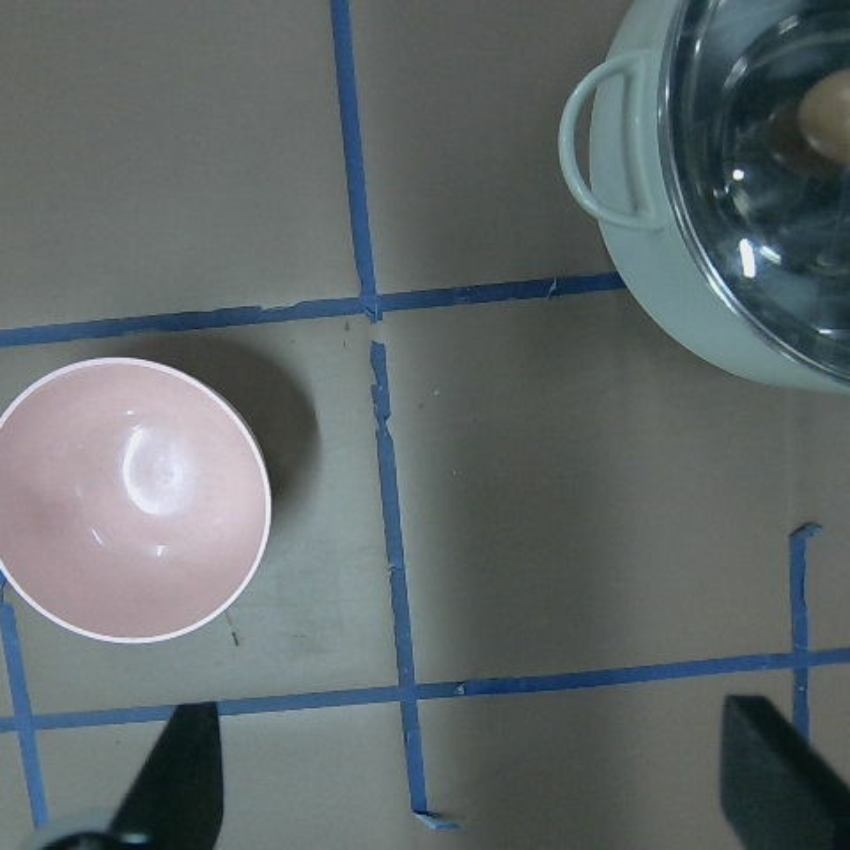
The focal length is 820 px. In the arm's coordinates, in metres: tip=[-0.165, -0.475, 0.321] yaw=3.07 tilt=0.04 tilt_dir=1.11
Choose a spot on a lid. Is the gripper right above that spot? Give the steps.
Lid: pixel (815, 190)
Spot straight below the gripper: (431, 446)
Error right in the picture ≈ 0.191 m
Error up in the picture ≈ 0.136 m
Picture right, in the arm's axes = (cos(yaw), sin(yaw)) = (cos(3.07), sin(3.07)) = (-0.997, 0.072)
Picture up, in the arm's axes = (-sin(yaw), cos(yaw)) = (-0.072, -0.997)
Move = error right × picture right + error up × picture up = 0.191 × (-0.997, 0.072) + 0.136 × (-0.072, -0.997) = (-0.200, -0.122) m
Target = tip + move = (-0.165, -0.475) + (-0.200, -0.122) = (-0.365, -0.597) m
Length of the move = √((-0.200)² + (-0.122)²) = 0.234 m
Lined up (within 0.02 m)? 0.234 ≥ 0.02, so no
